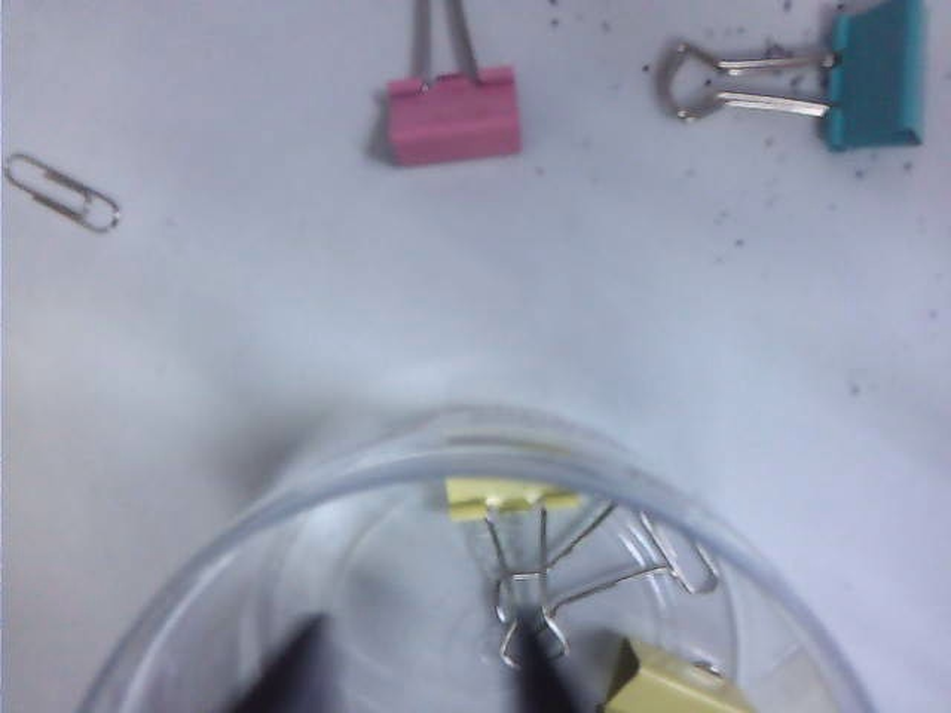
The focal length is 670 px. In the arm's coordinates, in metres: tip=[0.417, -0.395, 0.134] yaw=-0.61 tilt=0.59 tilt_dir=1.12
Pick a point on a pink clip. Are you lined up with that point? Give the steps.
Pink clip: pixel (452, 121)
Where the gripper would land: (463, 561)
Gap right in the picture ≈ -0.004 m
Gap up in the picture ≈ 0.085 m
Picture right, in the arm's axes = (cos(yaw), sin(yaw)) = (cos(-0.61), sin(-0.61)) = (0.820, -0.573)
Picture up, in the arm's axes = (-sin(yaw), cos(yaw)) = (0.573, 0.820)
Move = gap right × picture right + gap up × picture up = -0.004 × (0.820, -0.573) + 0.085 × (0.573, 0.820) = (0.045, 0.072) m
New position = tip + move = (0.417, -0.395) + (0.045, 0.072) = (0.462, -0.323) m
Distance to move = √(0.045² + 0.072²) = 0.085 m
Lined up (within 0.02 m)? 0.085 ≥ 0.02, so no
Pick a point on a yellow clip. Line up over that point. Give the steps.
Yellow clip: pixel (510, 501)
Where the gripper would land: (463, 561)
Gap right in the picture ≈ 0.009 m
Gap up in the picture ≈ 0.013 m
Picture right, in the arm's axes = (cos(yaw), sin(yaw)) = (cos(-0.61), sin(-0.61)) = (0.820, -0.573)
Picture up, in the arm's axes = (-sin(yaw), cos(yaw)) = (0.573, 0.820)
Move = gap right × picture right + gap up × picture up = 0.009 × (0.820, -0.573) + 0.013 × (0.573, 0.820) = (0.015, 0.006) m
New position = tip + move = (0.417, -0.395) + (0.015, 0.006) = (0.432, -0.389) m
Distance to move = √(0.015² + 0.006²) = 0.016 m
Lined up before moving (within 0.02 m)? 0.016 < 0.02, so yes
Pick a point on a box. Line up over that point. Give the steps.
Box: pixel (373, 492)
Where the gripper would land: (463, 561)
Gap right in the picture ≈ -0.019 m
Gap up in the picture ≈ 0.013 m
Picture right, in the arm's axes = (cos(yaw), sin(yaw)) = (cos(-0.61), sin(-0.61)) = (0.820, -0.573)
Picture up, in the arm's axes = (-sin(yaw), cos(yaw)) = (0.573, 0.820)
Move = gap right × picture right + gap up × picture up = -0.019 × (0.820, -0.573) + 0.013 × (0.573, 0.820) = (-0.008, 0.022) m
New position = tip + move = (0.417, -0.395) + (-0.008, 0.022) = (0.409, -0.373) m
Distance to move = √((-0.008)² + 0.022²) = 0.023 m
Lined up before moving (within 0.02 m)? 0.023 ≥ 0.02, so no
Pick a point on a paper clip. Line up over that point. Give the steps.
Paper clip: pixel (63, 193)
Where the gripper would land: (463, 561)
Gap right in the picture ≈ -0.087 m
Gap up in the picture ≈ 0.074 m
Picture right, in the arm's axes = (cos(yaw), sin(yaw)) = (cos(-0.61), sin(-0.61)) = (0.820, -0.573)
Picture up, in the arm's axes = (-sin(yaw), cos(yaw)) = (0.573, 0.820)
Move = gap right × picture right + gap up × picture up = -0.087 × (0.820, -0.573) + 0.074 × (0.573, 0.820) = (-0.029, 0.111) m
New position = tip + move = (0.417, -0.395) + (-0.029, 0.111) = (0.388, -0.284) m
Distance to move = √((-0.029)² + 0.111²) = 0.115 m
Lined up before moving (within 0.02 m)? 0.115 ≥ 0.02, so no
